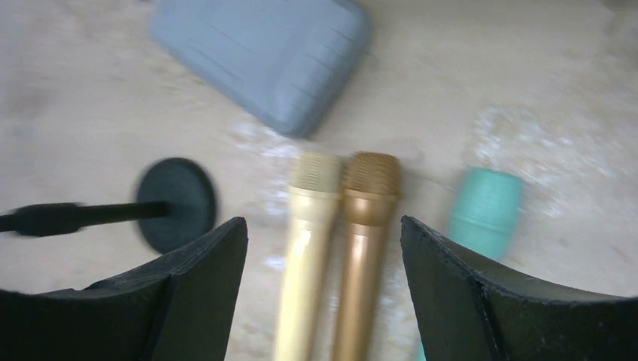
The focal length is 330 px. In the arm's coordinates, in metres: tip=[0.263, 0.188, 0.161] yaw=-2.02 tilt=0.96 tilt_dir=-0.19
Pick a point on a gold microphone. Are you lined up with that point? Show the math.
Gold microphone: at (366, 226)
Where the gripper would land, going straight down: (372, 233)
Offset right in the image ≈ -0.004 m
Offset up in the image ≈ 0.005 m
Image right, in the arm's axes = (cos(yaw), sin(yaw)) = (cos(-2.02), sin(-2.02)) = (-0.434, -0.901)
Image up, in the arm's axes = (-sin(yaw), cos(yaw)) = (0.901, -0.434)
Move = offset right × image right + offset up × image up = -0.004 × (-0.434, -0.901) + 0.005 × (0.901, -0.434) = (0.006, 0.001) m
Goal = tip + move = (0.263, 0.188) + (0.006, 0.001) = (0.269, 0.189) m
Distance to move = √(0.006² + 0.001²) = 0.006 m
Lined up (within 0.02 m)? 0.006 < 0.02, so yes
